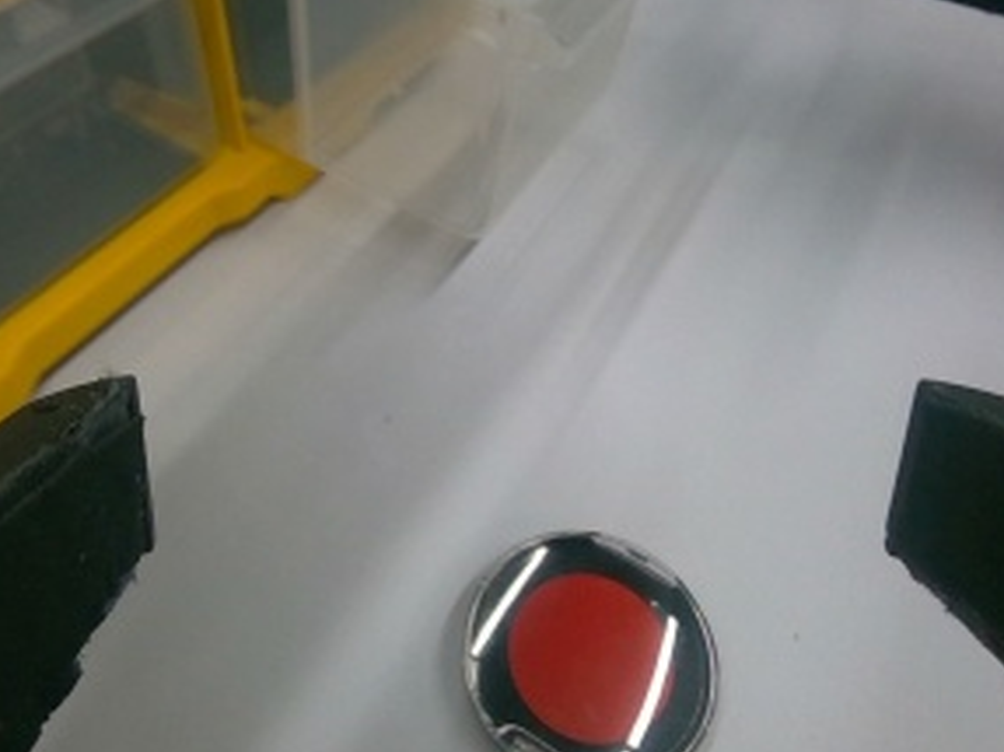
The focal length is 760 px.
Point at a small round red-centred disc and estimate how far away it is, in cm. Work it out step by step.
Position in the image: (589, 627)
Edges: (553, 724), (611, 578)
Span in pixels = sqrt((611 - 553)^2 + (724 - 578)^2) = 157 px
Real span: about 3.9 cm
Distance = focal length * real span / span in pixels = 760 * 3.9 / 157 = 18.9 cm
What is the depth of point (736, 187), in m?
0.311
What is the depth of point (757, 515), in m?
0.221
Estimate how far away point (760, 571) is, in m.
0.211
